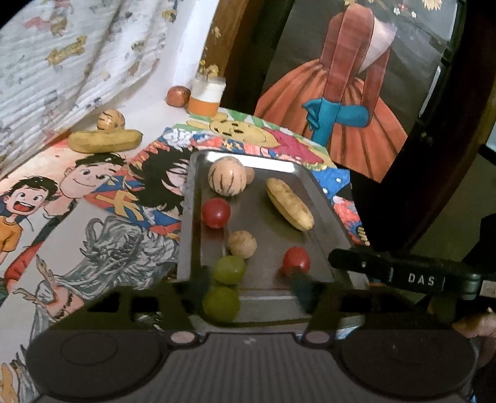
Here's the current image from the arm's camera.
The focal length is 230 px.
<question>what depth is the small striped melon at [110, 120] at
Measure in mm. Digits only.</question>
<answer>301</answer>
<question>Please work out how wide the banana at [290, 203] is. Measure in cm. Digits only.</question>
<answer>3.0</answer>
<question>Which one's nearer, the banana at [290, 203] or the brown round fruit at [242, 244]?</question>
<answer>brown round fruit</answer>
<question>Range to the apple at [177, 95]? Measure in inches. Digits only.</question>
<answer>20.2</answer>
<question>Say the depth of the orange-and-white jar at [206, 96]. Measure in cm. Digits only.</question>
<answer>48.4</answer>
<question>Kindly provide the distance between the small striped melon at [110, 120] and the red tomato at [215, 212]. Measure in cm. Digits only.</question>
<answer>25.4</answer>
